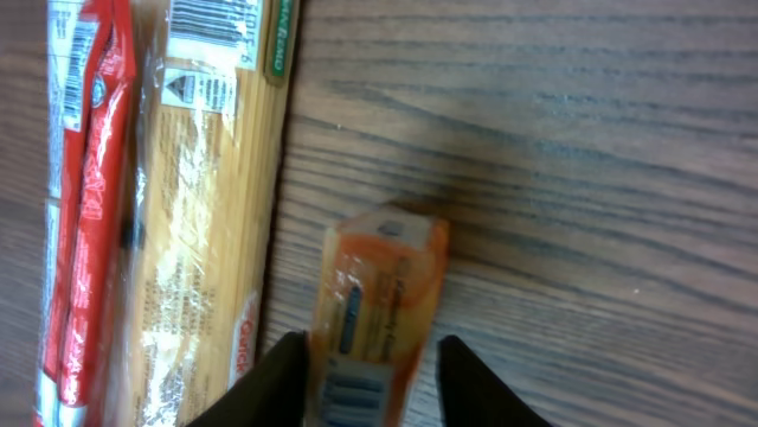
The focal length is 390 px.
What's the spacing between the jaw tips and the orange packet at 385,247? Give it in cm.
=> 3.2cm.
